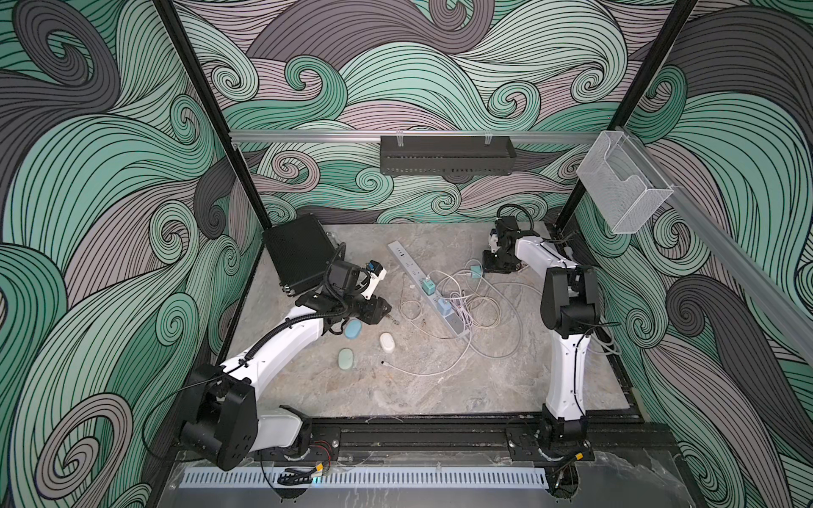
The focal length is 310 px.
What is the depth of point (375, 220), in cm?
126.4
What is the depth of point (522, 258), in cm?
76.9
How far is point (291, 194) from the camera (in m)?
1.165
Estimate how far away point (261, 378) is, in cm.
45.0
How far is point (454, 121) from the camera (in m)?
0.952
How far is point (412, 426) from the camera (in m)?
0.778
